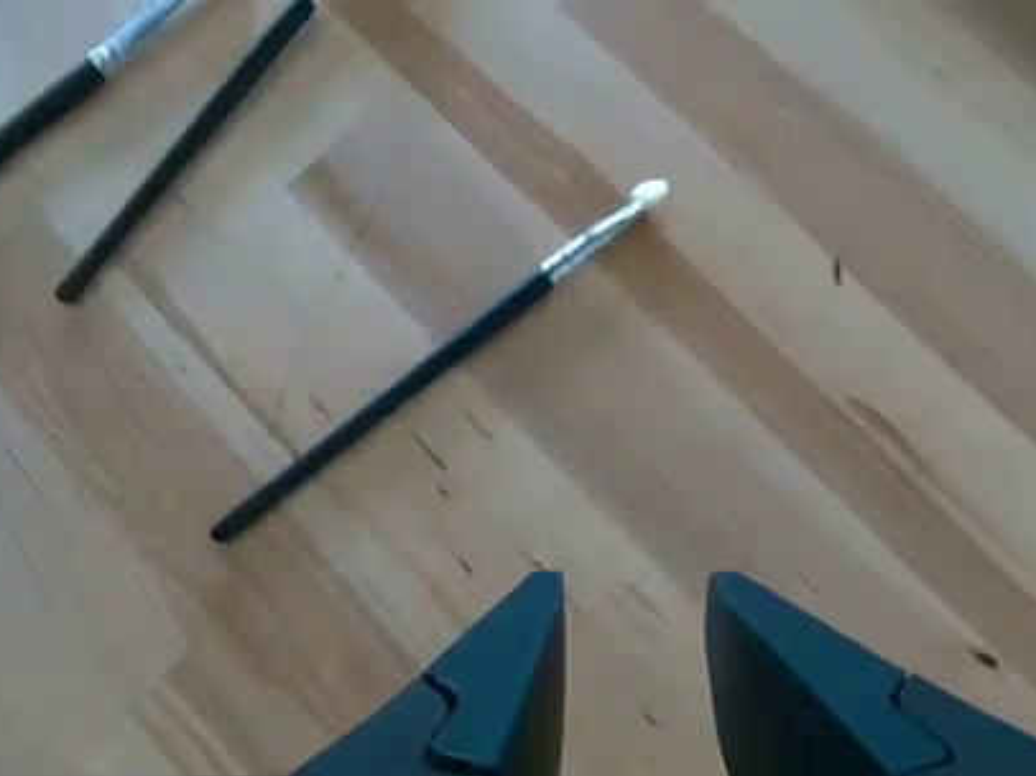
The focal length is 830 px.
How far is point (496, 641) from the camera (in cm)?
8.1
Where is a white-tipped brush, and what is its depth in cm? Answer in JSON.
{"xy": [440, 358], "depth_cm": 21.0}
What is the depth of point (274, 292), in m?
0.215
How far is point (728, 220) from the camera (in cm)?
21.4
